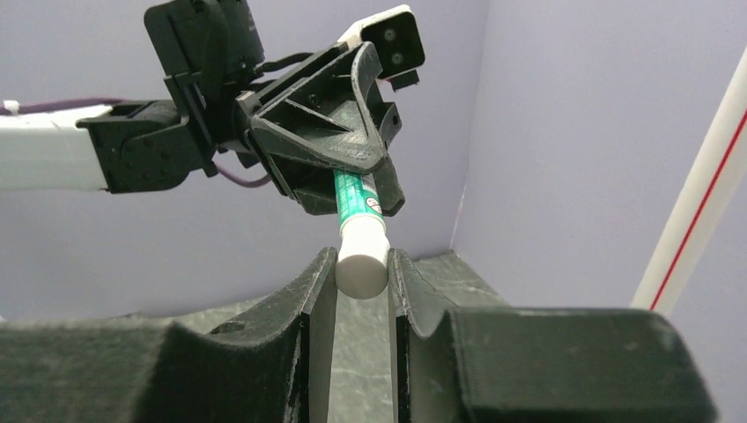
the green-and-white glue stick tube seen at (361,277) distance to camera: 13.4 cm.
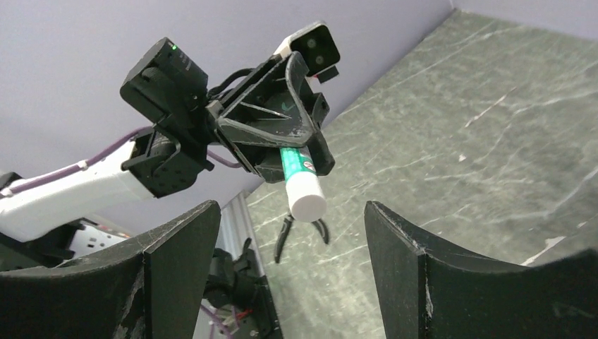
the green-and-white glue stick tube seen at (304,190) distance to camera: 16.1 cm.
